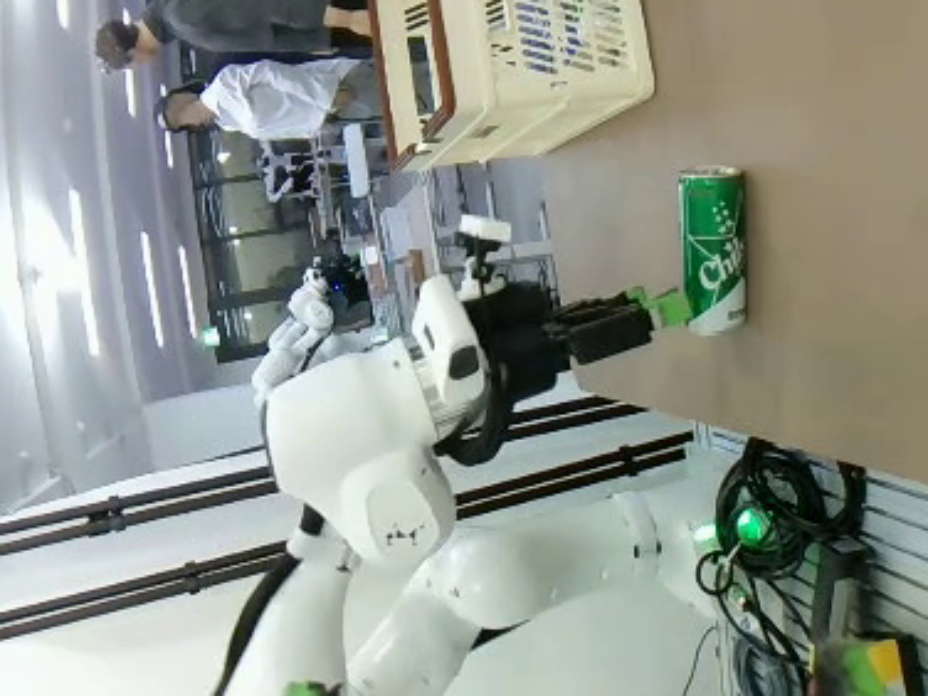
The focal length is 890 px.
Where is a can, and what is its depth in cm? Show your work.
Location: (714, 248)
Opposite edges: (713, 169), (713, 334)
Span in pixels = 334 - 169 = 165 px
Physical span ~ 13.9 cm
Distance from the camera = focal length * physical span / span in pixels = 890 * 13.9 / 165 = 75.0 cm
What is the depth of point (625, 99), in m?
0.829
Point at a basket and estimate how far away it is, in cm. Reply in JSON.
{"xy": [531, 3], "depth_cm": 74.5}
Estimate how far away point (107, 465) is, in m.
4.595
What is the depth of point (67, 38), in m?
4.497
